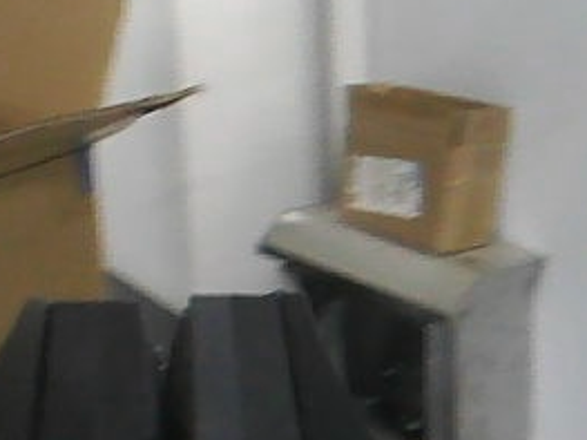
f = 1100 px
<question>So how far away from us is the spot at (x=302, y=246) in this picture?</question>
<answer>The spot at (x=302, y=246) sits about 159.1cm away.</answer>
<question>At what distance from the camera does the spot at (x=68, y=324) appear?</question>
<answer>It's about 10.9cm away.</answer>
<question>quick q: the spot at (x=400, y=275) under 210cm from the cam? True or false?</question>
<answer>True</answer>
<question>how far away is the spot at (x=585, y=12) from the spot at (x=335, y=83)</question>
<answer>47.7cm</answer>
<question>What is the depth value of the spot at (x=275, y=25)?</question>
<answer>Its depth is about 179.6cm.</answer>
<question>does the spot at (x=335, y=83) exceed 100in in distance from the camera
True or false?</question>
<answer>False</answer>
